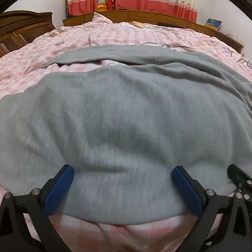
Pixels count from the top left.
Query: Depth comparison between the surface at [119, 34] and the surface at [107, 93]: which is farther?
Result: surface at [119, 34]
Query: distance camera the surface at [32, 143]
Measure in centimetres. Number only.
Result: 9.4
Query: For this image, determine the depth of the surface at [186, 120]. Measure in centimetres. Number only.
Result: 10.3
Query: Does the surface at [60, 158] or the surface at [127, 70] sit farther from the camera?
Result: surface at [127, 70]
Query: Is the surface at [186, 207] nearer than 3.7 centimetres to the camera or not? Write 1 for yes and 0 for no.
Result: 0
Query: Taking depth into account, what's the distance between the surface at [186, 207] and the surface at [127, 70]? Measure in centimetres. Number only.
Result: 15.4
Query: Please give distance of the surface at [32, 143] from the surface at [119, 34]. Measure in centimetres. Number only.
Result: 47.6
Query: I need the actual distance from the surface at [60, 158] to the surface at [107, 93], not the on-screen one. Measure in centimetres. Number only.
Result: 7.7
